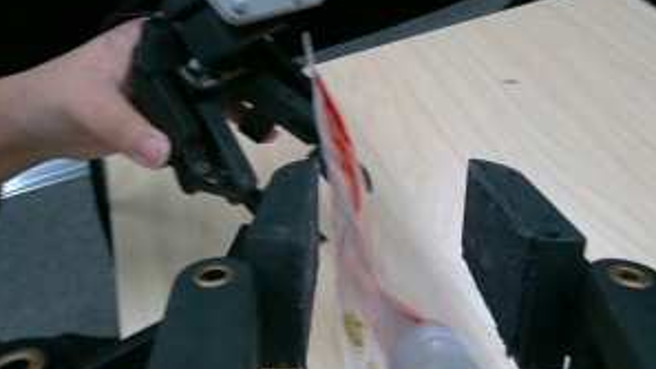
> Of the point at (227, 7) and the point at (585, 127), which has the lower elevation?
It's the point at (585, 127).
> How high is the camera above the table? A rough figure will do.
The camera is at 12 inches.
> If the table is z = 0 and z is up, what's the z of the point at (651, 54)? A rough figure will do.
It's 0 inches up.
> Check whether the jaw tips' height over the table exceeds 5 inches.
Yes.
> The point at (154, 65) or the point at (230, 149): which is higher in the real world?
It's the point at (154, 65).
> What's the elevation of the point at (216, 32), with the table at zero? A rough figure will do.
It's 7 inches up.
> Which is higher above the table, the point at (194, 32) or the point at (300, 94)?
The point at (194, 32) is higher.
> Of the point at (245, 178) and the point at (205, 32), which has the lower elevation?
The point at (245, 178) is lower.
